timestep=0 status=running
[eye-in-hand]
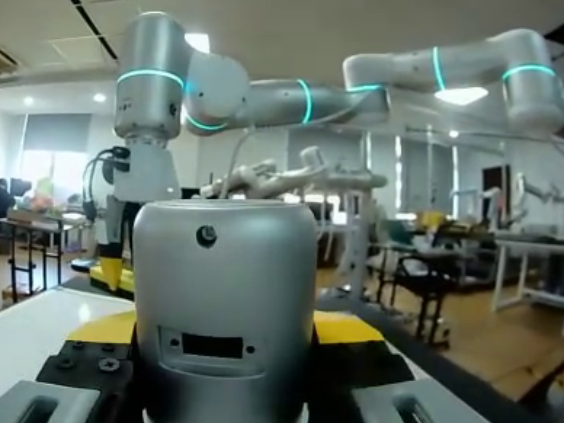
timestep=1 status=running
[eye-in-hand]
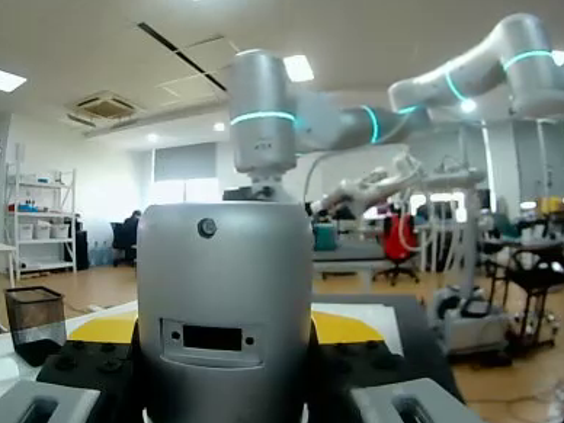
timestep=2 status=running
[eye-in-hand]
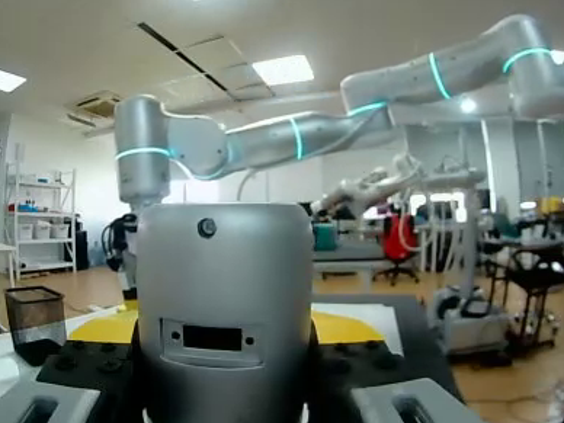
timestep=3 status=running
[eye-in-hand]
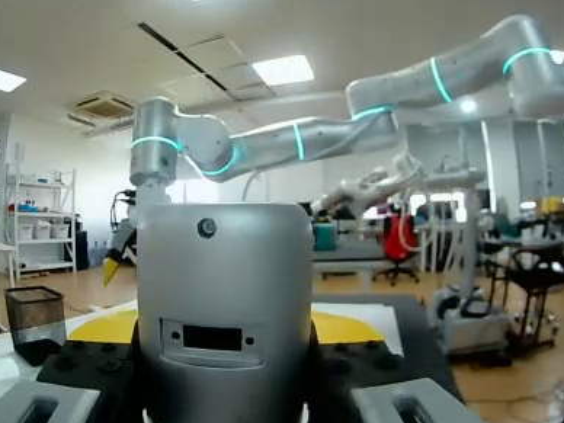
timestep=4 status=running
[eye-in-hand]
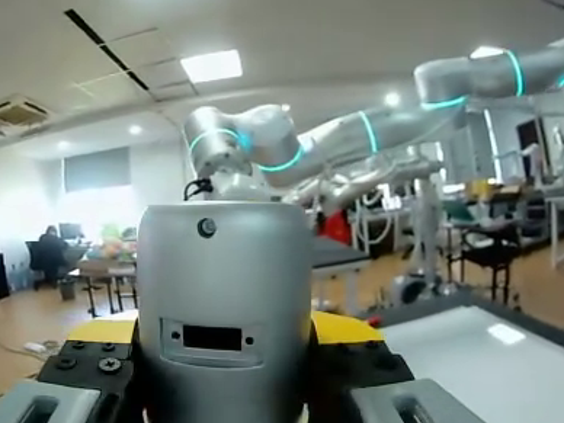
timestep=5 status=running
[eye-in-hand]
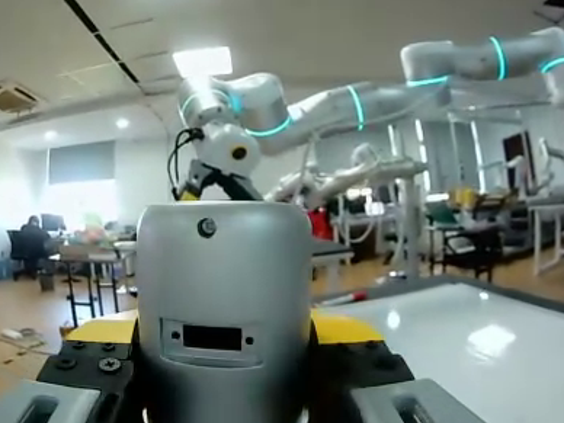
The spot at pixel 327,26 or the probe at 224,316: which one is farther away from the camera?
The spot at pixel 327,26 sits farther back.
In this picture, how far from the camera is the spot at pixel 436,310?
It's about 0.504 meters away.
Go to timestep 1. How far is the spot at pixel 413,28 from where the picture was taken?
It's roughly 2.378 meters from the lens.
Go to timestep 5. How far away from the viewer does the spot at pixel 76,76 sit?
I'd say 2.631 meters.
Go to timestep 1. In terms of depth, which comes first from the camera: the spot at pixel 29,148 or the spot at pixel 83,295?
The spot at pixel 83,295 is closer to the camera.
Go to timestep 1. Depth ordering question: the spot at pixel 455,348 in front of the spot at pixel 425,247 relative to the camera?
yes
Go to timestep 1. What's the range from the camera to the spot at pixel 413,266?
Depth: 4.565 meters.
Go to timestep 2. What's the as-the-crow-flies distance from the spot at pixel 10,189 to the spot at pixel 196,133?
Best guess: 4.861 meters.
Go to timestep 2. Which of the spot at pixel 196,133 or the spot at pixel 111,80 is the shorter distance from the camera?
Closer: the spot at pixel 196,133
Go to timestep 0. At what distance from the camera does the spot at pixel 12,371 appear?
It's 0.194 meters away.
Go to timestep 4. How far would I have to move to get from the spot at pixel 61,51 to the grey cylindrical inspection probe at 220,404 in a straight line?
roughly 3.027 meters
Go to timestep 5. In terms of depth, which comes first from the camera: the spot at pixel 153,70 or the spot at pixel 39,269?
The spot at pixel 153,70 is nearer.
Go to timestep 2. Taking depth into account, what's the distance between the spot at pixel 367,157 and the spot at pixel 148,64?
Around 3.660 meters.
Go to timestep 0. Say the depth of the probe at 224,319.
Somewhere near 0.075 meters.
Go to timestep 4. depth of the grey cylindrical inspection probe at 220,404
The camera is 0.076 meters from the grey cylindrical inspection probe at 220,404.
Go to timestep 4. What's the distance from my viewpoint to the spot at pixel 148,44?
Depth: 2.286 meters.
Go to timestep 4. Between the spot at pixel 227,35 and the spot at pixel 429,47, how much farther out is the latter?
The spot at pixel 429,47 is 0.559 meters farther back.
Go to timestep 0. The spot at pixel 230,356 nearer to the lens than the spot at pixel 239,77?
yes
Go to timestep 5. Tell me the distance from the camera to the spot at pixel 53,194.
Somewhere near 4.180 meters.
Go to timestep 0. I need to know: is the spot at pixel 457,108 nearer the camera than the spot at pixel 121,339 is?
no
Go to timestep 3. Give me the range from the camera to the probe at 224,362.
0.076 meters from the camera.
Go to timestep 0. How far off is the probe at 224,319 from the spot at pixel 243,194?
Straight line: 1.586 meters.
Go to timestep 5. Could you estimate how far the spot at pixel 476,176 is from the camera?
The camera is 4.526 meters from the spot at pixel 476,176.
